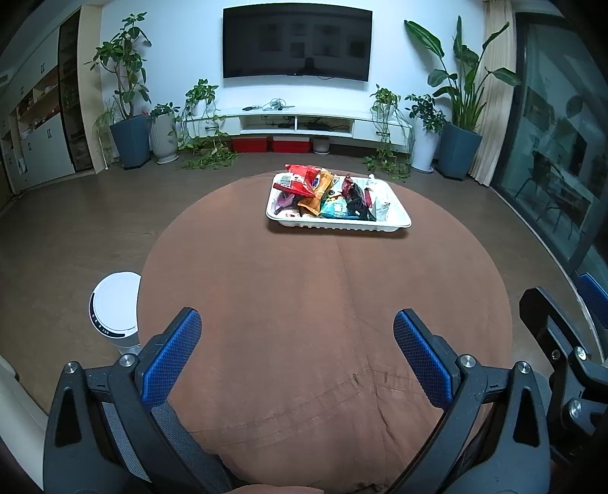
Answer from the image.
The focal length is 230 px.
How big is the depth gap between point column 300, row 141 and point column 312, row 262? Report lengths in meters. 1.89
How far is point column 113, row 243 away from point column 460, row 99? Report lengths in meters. 3.46
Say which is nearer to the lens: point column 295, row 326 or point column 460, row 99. point column 295, row 326
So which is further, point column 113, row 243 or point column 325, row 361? point column 113, row 243
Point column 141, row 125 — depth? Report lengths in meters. 1.90
